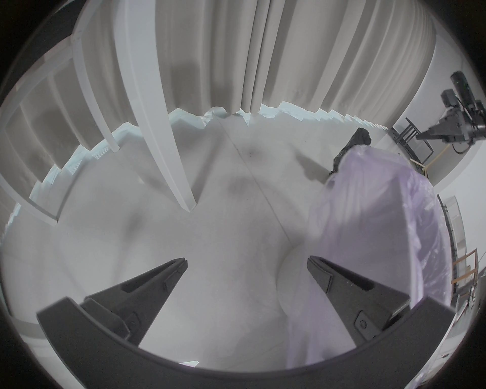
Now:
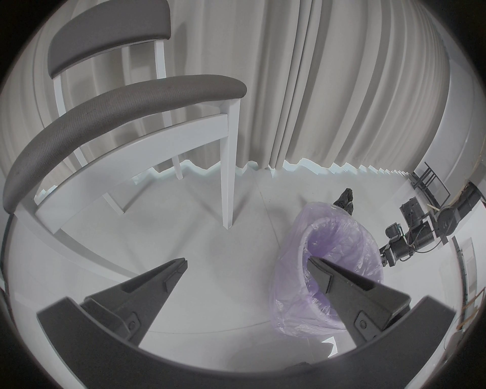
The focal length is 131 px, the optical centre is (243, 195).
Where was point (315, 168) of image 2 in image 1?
[298, 113]
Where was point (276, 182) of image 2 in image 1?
[254, 130]
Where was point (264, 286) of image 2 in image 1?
[268, 291]
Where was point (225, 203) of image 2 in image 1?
[163, 161]
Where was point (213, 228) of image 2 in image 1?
[168, 214]
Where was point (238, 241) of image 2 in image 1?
[211, 227]
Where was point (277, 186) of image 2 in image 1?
[257, 135]
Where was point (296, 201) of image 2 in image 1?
[287, 152]
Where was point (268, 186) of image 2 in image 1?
[244, 136]
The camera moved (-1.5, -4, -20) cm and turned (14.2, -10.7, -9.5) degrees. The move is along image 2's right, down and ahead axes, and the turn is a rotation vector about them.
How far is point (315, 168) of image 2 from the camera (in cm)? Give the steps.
In image 1: (298, 113)
Lens distortion: too large to triangulate
Depth by eye: about 84.7 cm
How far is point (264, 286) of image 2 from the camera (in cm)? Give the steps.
In image 1: (268, 291)
Lens distortion: too large to triangulate
Depth by eye: about 35.8 cm
